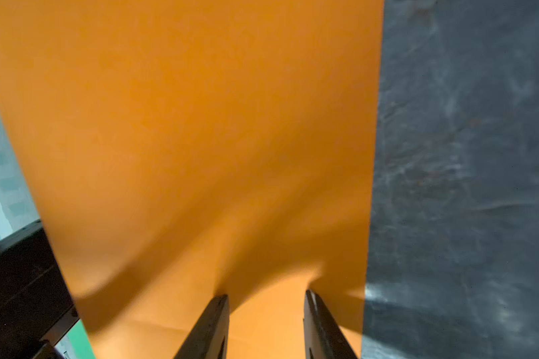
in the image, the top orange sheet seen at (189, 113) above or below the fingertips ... above
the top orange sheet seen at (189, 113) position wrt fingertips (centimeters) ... 2.4 to the left, 7.6 up, 1.1 forward
